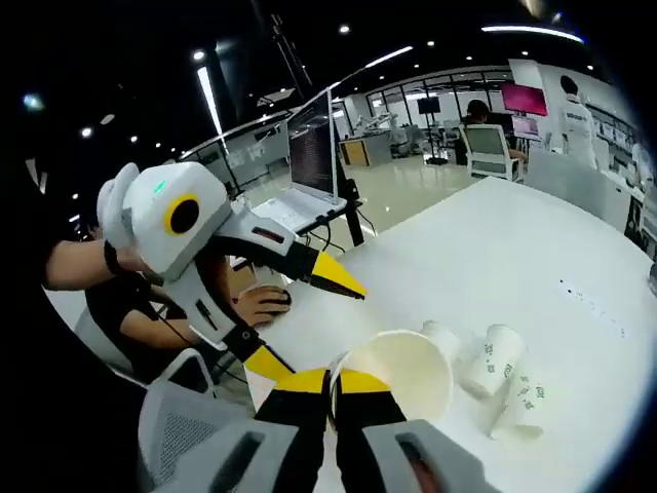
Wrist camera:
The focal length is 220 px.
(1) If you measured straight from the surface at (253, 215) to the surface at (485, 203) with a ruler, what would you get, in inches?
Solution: Approx. 29.0 in
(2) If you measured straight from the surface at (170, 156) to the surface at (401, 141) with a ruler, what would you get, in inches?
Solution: Approx. 247.4 in
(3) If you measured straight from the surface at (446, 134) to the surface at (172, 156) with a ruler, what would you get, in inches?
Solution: Approx. 274.7 in
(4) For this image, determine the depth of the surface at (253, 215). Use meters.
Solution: Approx. 0.166 m
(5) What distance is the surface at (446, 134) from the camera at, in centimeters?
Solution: Approx. 343.1 cm
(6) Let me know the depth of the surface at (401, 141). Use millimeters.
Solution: Approx. 4459 mm
